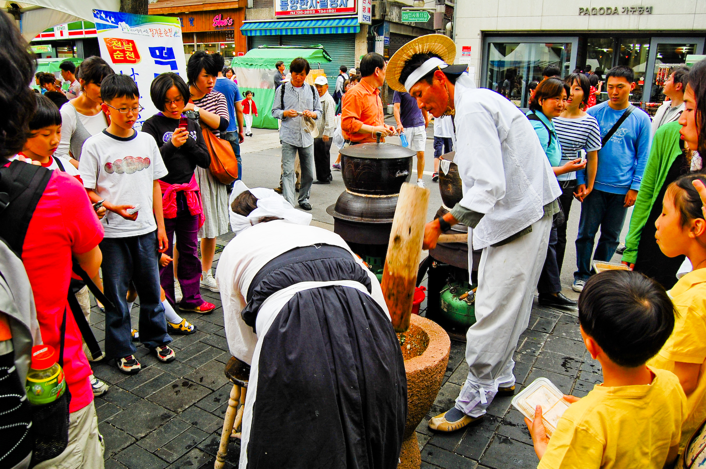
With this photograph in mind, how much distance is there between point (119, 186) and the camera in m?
3.07

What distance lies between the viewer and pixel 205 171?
4.37m

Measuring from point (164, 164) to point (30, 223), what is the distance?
2147 millimetres

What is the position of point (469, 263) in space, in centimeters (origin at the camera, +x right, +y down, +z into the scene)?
(74, 18, 300)

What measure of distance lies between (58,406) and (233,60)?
1759 cm

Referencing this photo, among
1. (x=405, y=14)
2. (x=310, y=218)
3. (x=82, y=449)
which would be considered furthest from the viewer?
(x=405, y=14)

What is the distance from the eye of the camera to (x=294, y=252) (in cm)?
191

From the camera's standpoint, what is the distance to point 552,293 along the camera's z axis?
14.2 ft

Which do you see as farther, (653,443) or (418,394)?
(418,394)

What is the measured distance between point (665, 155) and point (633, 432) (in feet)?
7.80

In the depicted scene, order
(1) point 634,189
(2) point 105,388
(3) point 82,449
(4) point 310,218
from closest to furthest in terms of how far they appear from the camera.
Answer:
1. (3) point 82,449
2. (4) point 310,218
3. (2) point 105,388
4. (1) point 634,189

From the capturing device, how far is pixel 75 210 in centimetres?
153

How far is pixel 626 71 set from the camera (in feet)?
14.5

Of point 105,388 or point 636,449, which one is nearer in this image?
point 636,449

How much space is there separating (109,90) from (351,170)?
71.8 inches

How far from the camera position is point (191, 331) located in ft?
12.6

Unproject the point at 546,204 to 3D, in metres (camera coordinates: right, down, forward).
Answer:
(1.12, -0.17, 2.74)

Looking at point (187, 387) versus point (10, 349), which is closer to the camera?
point (10, 349)

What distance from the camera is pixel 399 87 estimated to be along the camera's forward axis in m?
3.06

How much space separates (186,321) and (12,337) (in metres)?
2.74

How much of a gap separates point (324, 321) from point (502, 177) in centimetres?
131

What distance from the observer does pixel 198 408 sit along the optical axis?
2.97 meters

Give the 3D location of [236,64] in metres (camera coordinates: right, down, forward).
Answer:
(-4.11, -5.98, 16.70)
